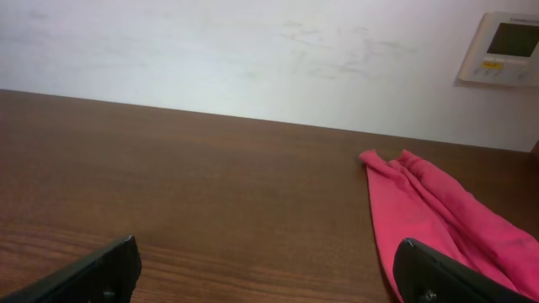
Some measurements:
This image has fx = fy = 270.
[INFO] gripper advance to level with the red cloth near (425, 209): 0.234 meters.
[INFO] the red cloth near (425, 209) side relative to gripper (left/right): Right.
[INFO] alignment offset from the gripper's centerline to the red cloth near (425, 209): Right: 0.215 meters / down: 0.157 meters.
